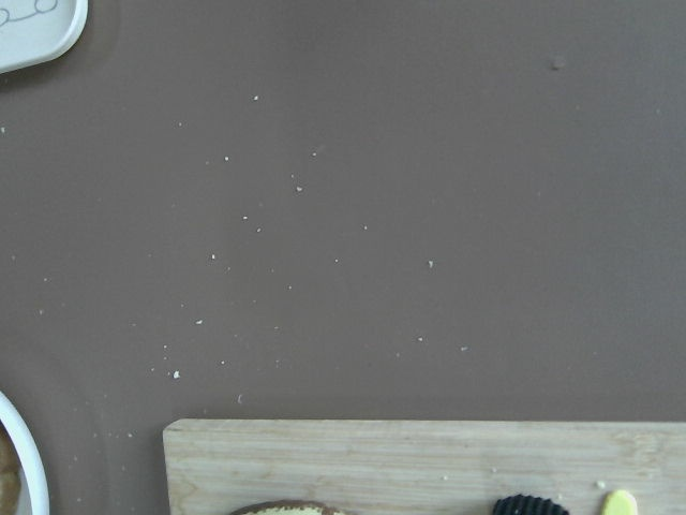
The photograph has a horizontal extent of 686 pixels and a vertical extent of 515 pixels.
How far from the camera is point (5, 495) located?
13.03 inches

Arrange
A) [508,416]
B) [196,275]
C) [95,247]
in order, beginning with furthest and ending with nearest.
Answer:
[95,247]
[196,275]
[508,416]

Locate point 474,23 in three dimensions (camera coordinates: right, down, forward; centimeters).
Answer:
(6.6, -11.7, 25.0)

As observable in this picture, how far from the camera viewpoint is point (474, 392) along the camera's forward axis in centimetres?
25.2

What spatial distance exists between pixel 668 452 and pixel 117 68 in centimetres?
36.3

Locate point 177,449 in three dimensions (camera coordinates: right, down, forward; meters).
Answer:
(-0.095, 0.110, 0.283)

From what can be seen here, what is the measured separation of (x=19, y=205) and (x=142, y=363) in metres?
0.141

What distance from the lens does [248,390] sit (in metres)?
0.289

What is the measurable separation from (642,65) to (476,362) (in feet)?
0.526

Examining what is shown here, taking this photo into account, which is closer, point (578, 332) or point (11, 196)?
point (578, 332)

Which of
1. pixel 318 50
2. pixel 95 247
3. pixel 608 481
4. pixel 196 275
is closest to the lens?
pixel 608 481

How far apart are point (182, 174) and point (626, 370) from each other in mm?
261

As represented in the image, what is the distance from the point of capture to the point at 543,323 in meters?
0.243

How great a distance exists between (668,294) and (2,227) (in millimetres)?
402

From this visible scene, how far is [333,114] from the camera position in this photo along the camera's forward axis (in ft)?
0.890

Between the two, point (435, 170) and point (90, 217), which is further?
point (90, 217)

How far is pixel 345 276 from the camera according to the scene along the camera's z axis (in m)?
0.271

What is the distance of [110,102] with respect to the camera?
0.313 metres

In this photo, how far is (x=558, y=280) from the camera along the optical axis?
240mm

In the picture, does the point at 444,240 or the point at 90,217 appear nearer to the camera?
the point at 444,240

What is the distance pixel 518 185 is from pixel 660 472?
0.144 m

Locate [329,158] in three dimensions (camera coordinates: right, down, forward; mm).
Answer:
(-8, -54, 272)

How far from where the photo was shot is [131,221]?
310mm
